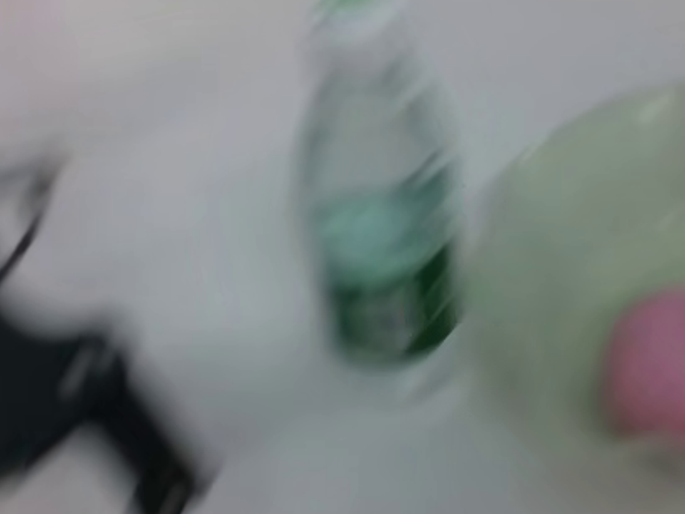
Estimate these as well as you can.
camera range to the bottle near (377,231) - 37 centimetres
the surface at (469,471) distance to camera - 42 centimetres
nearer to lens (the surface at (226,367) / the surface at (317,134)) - The surface at (317,134)
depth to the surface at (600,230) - 47 centimetres
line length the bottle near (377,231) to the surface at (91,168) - 28 centimetres
